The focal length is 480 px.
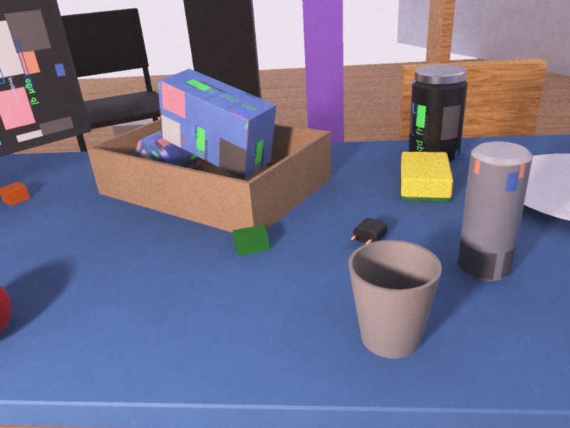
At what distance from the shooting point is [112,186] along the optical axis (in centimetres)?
71.9

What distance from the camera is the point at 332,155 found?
82.2 cm

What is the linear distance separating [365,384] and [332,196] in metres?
0.34

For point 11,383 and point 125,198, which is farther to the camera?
point 125,198

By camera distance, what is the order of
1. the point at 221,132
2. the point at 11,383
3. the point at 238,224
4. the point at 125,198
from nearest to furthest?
1. the point at 11,383
2. the point at 238,224
3. the point at 221,132
4. the point at 125,198

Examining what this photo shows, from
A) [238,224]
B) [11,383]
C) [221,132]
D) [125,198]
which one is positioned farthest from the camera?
[125,198]

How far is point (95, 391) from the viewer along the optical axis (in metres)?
0.40

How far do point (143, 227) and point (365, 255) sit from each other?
0.34m

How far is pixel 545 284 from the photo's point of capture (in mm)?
482

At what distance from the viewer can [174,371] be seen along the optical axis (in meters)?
0.41

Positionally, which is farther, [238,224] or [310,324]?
[238,224]

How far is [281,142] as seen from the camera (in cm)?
75.7

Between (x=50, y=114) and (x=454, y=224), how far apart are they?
0.53m

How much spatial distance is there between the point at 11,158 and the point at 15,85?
393 mm

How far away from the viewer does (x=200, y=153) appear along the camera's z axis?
69.0 centimetres

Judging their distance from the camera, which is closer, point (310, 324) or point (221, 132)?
point (310, 324)

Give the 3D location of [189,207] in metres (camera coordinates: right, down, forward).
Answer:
(-0.127, -0.009, 0.641)

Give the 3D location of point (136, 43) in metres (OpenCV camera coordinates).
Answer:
(-0.722, -0.826, 2.344)

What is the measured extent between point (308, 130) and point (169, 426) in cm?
46.0

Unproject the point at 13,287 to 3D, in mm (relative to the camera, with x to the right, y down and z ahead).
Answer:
(-304, 82, 539)

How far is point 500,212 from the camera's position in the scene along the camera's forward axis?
0.45 meters

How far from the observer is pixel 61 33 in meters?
0.60

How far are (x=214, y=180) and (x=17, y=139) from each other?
0.26m
